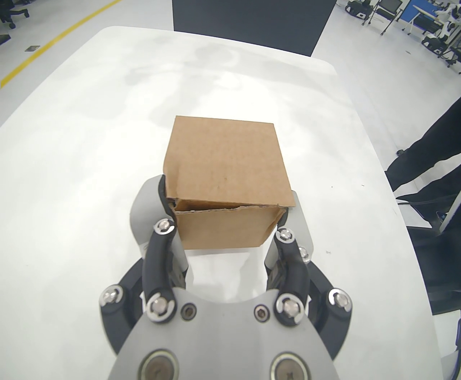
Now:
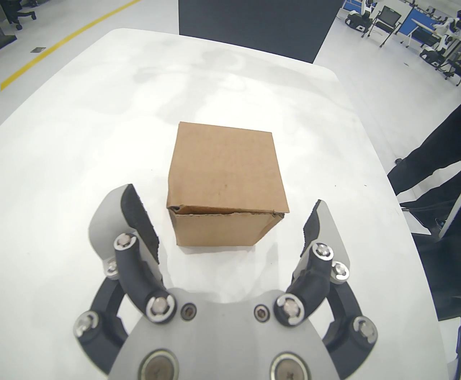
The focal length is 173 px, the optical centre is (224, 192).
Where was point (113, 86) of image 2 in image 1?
[105, 89]
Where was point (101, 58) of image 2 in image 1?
[92, 59]
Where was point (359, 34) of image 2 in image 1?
[360, 22]
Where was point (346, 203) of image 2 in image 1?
[343, 204]
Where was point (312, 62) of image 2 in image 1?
[309, 54]
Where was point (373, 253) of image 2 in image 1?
[369, 255]
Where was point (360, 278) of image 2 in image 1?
[357, 282]
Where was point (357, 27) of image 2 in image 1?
[357, 14]
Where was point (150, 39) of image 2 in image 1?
[142, 36]
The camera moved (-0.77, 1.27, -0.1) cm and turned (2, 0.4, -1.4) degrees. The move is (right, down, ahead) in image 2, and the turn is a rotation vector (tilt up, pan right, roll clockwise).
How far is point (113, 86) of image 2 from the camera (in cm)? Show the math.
Match in image 1: (105, 89)
Lens distortion: too large to triangulate
Depth: about 28.3 cm
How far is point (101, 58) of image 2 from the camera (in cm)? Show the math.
Match in image 1: (92, 59)
Lens distortion: too large to triangulate
Depth: about 32.4 cm
